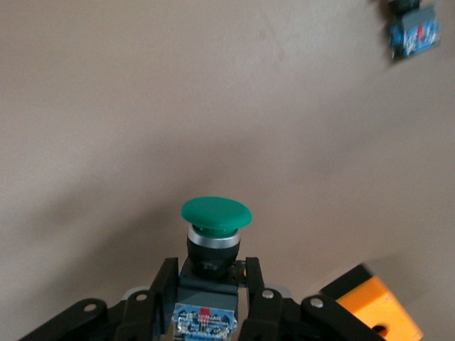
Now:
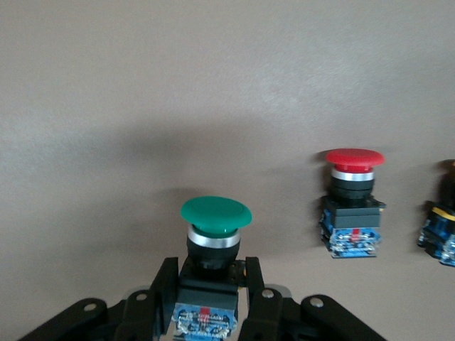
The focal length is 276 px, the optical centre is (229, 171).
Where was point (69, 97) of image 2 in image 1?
[195, 19]
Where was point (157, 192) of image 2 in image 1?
[271, 63]
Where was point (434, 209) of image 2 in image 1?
out of view
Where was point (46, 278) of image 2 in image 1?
[213, 157]
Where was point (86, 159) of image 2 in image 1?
[217, 58]
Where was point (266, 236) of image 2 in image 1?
[355, 67]
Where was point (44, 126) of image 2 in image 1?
[184, 46]
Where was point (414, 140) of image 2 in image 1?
out of view
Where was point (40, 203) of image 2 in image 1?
[195, 103]
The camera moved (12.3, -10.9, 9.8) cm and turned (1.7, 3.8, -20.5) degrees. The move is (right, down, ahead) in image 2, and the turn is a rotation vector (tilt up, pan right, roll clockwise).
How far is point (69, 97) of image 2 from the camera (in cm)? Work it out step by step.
Match in image 1: (195, 19)
Lens distortion: small
With the camera's turn undone = (195, 19) rotated by (-1.7, -3.8, 20.5) degrees = (231, 23)
Parallax in x = 231 - 69 = 162 px
Pixels from centre = 231 - 229 = 2 px
Depth = (focal length × move right - pixels from centre × move ahead) / parallax = (276 × 12.3 - 2 × 9.8) / 162 = (3394.8 - 19.6) / 162 = 3375.2 / 162 = 20.8 cm
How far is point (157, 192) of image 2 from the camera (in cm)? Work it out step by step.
Match in image 1: (271, 63)
Lens distortion: small
With the camera's turn undone = (271, 63) rotated by (-1.7, -3.8, 20.5) degrees = (285, 91)
Parallax in x = 285 - 157 = 128 px
Pixels from centre = 285 - 229 = 56 px
Depth = (focal length × move right - pixels from centre × move ahead) / parallax = (276 × 12.3 - 56 × 9.8) / 128 = (3394.8 - 548.8) / 128 = 2846 / 128 = 22.2 cm
